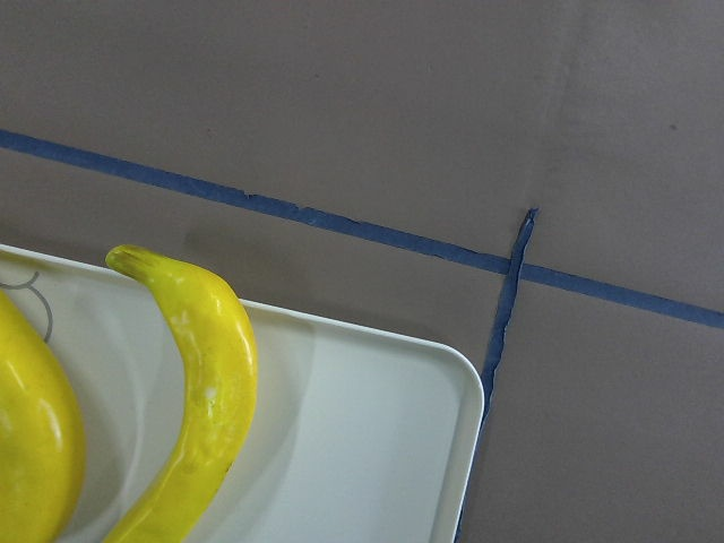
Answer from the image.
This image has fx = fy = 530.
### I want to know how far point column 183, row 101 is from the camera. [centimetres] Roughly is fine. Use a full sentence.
Point column 183, row 101 has a depth from the camera of 31 cm.

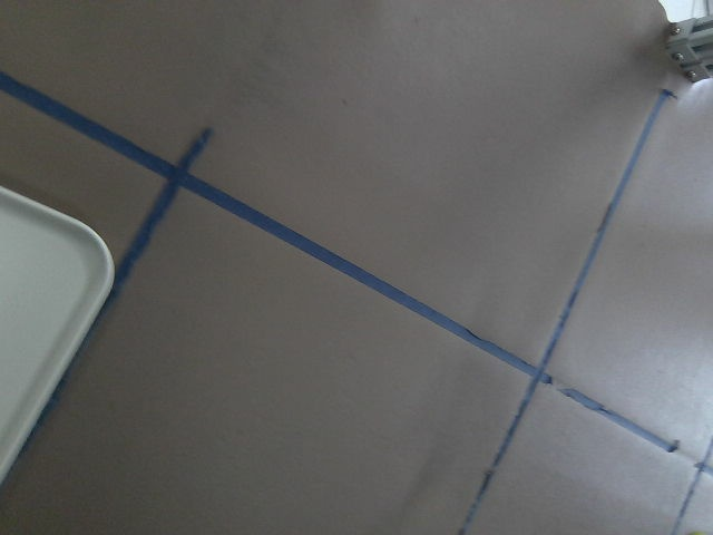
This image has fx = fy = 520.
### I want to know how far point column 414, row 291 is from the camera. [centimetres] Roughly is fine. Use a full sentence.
Point column 414, row 291 has a depth from the camera of 45 cm.

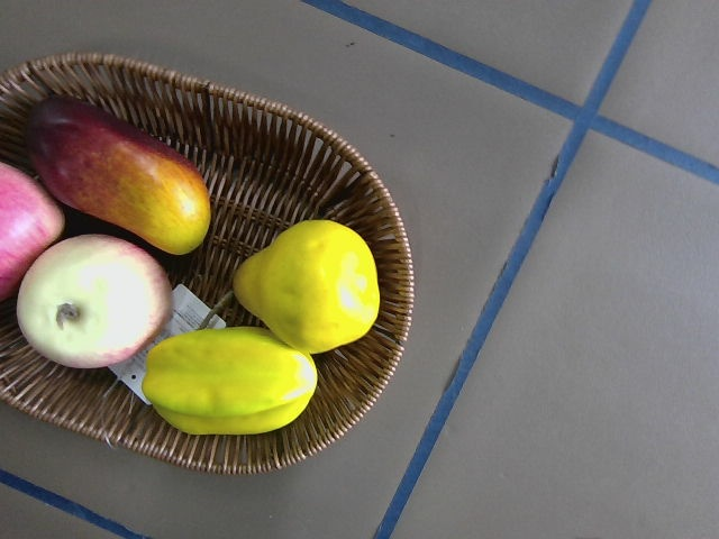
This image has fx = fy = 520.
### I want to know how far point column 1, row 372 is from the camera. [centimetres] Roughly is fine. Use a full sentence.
Point column 1, row 372 has a depth from the camera of 33 cm.

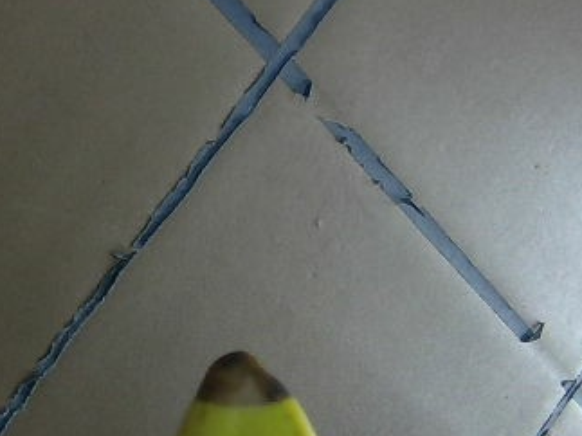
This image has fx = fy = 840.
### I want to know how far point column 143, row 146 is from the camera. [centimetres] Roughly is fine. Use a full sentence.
Point column 143, row 146 has a depth from the camera of 34 cm.

